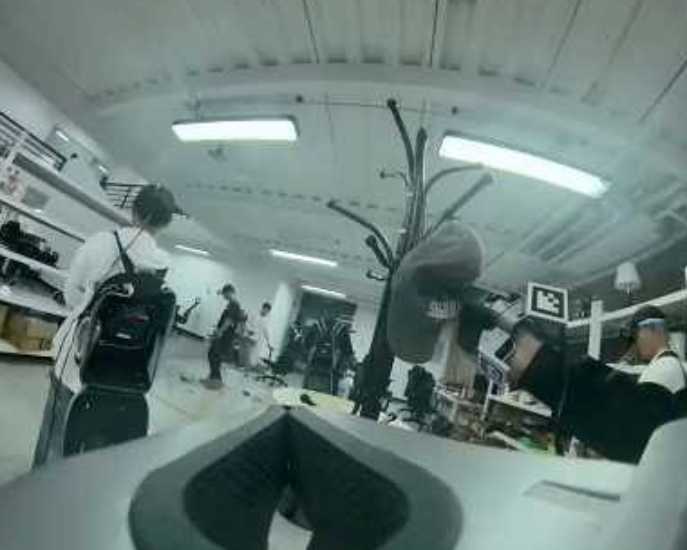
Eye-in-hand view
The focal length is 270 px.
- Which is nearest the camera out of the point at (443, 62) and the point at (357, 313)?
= point at (443, 62)
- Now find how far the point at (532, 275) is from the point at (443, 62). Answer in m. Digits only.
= 3.71
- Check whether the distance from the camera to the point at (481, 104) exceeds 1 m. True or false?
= true
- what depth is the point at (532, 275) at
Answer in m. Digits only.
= 4.04
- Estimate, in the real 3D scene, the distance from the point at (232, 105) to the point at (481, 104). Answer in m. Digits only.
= 1.97
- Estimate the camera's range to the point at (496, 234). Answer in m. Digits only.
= 3.27
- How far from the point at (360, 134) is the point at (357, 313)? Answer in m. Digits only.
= 3.81
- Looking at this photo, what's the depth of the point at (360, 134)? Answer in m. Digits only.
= 2.24
